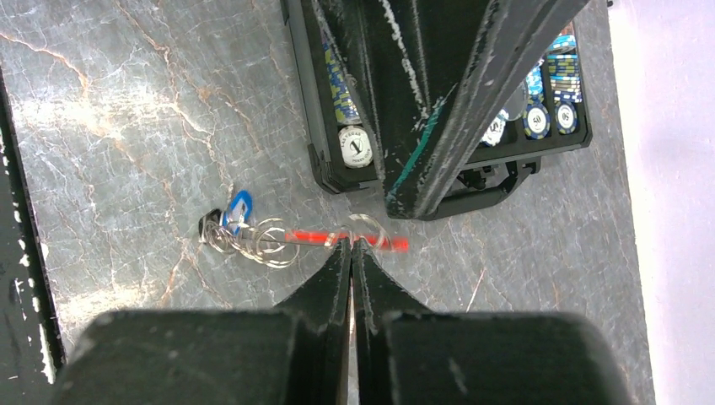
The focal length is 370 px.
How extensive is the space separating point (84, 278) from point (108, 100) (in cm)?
14.2

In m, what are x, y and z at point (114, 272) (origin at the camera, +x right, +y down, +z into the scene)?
(-0.194, 0.055, 0.290)

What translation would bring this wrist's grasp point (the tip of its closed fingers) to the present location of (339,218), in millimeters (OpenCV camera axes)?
(-15, -2, 214)

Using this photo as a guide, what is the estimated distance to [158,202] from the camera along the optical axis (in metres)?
0.303

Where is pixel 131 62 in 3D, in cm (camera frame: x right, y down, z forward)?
(-18.4, -11.6, 29.7)

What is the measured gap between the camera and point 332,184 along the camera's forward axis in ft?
1.009

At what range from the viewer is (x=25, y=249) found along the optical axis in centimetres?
26.9

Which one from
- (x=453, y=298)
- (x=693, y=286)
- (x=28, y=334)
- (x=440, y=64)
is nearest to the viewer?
(x=440, y=64)

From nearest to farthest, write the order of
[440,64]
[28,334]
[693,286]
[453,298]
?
[440,64] → [28,334] → [453,298] → [693,286]

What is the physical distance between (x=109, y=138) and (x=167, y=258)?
0.351 ft

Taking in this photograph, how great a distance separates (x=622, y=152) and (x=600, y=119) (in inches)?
2.58

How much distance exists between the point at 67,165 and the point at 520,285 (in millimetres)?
483

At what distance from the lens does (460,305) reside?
1.377ft

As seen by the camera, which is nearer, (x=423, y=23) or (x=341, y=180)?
(x=423, y=23)

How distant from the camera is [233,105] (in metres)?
0.327

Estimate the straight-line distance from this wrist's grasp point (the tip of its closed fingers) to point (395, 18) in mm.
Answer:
86

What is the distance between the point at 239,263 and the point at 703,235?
1.970 ft

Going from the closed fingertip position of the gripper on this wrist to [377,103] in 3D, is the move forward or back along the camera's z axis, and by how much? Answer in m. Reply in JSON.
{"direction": "back", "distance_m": 0.036}

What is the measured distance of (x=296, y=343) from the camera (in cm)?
3.6

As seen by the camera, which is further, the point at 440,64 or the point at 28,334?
the point at 28,334

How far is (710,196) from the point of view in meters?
0.478

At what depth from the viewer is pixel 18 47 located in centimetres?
26.9

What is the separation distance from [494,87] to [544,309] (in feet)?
1.523

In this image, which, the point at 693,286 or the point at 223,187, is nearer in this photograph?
the point at 223,187

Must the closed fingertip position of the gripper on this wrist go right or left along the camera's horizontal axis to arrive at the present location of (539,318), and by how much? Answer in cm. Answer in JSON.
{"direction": "right", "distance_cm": 1.9}

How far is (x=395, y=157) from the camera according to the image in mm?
115

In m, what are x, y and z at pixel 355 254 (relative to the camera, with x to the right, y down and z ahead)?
(0.000, 0.017, 0.123)
